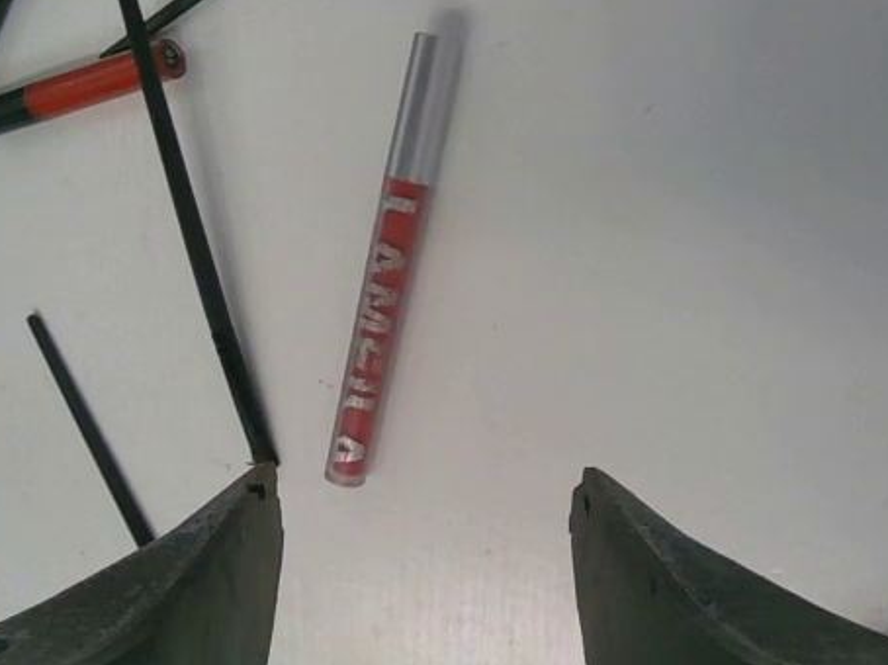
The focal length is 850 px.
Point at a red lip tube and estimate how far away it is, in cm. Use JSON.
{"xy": [388, 270], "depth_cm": 24.2}
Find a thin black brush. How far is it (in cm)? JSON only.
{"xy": [186, 190], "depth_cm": 27.3}
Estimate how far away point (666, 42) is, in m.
0.208
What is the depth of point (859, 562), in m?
0.202
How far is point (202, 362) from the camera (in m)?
0.292
